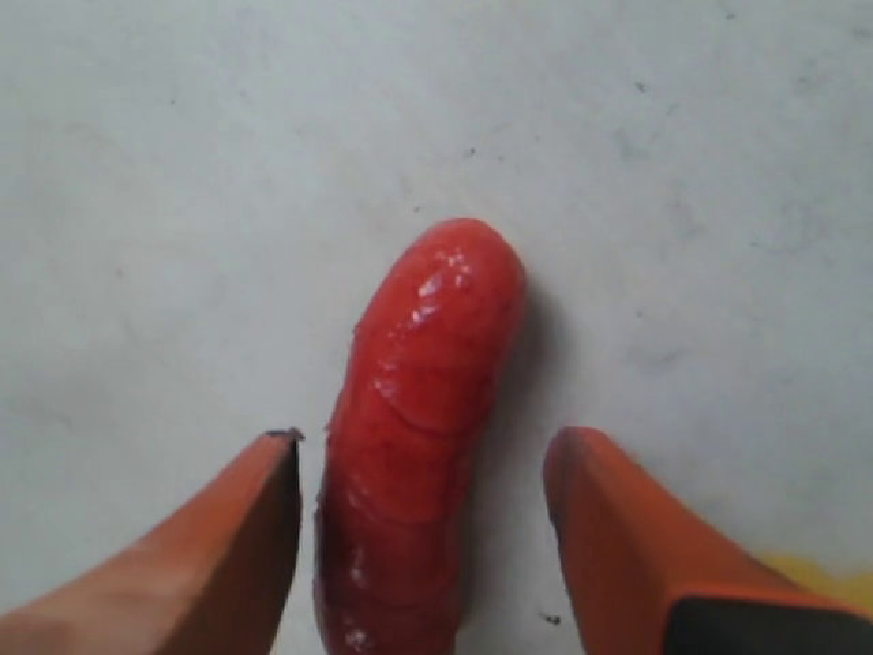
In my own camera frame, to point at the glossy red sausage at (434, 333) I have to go up.
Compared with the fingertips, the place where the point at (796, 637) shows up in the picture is lower.
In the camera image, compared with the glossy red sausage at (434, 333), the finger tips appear lower.
